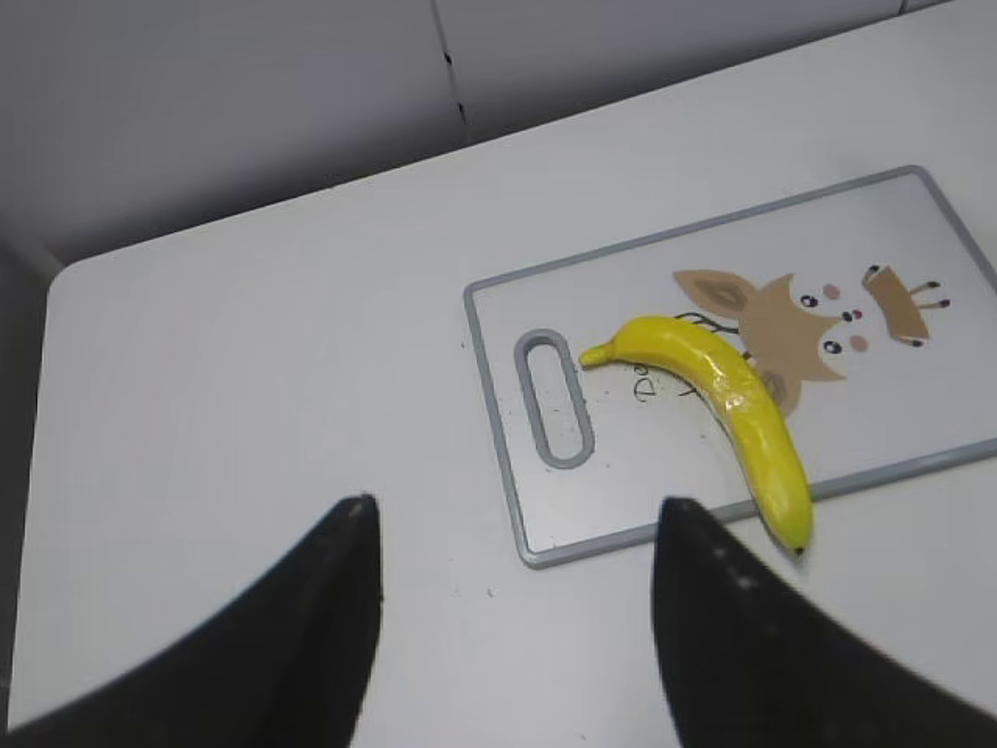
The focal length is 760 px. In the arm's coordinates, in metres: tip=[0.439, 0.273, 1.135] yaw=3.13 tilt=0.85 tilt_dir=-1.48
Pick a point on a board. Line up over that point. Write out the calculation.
Board: at (538, 516)
Going straight down, the gripper lands at: (577, 704)
Error right in the picture ≈ -0.021 m
Error up in the picture ≈ 0.112 m
Picture right, in the arm's axes = (cos(yaw), sin(yaw)) = (cos(3.13), sin(3.13)) = (-1.000, 0.012)
Picture up, in the arm's axes = (-sin(yaw), cos(yaw)) = (-0.012, -1.000)
Move = error right × picture right + error up × picture up = -0.021 × (-1.000, 0.012) + 0.112 × (-0.012, -1.000) = (0.020, -0.112) m
Target = tip + move = (0.439, 0.273) + (0.020, -0.112) = (0.459, 0.161) m
Distance to move = √(0.020² + (-0.112)²) = 0.114 m
Lined up to begin with (within 0.02 m)? 0.114 ≥ 0.02, so no
